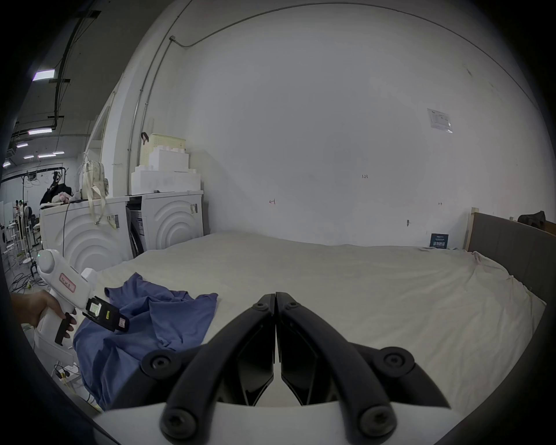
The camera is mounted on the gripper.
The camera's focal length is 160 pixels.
**Question:** the camera and the spot at pixel (291,152) less than 2.3 feet apart? Reply YES or NO.
**Answer:** NO

**Question:** Which one is less deep in the scene, the spot at pixel (254,244) or the spot at pixel (190,156)?
**Answer:** the spot at pixel (254,244)

**Question:** What's the depth to the spot at pixel (200,93)?
**Answer:** 4.2 feet

**Question:** The spot at pixel (239,140) is how far from the camera?
**Answer:** 4.0 feet

**Question:** Please compute the straight-line distance between the spot at pixel (239,140) and the spot at pixel (254,244).
**Answer:** 2.8 feet

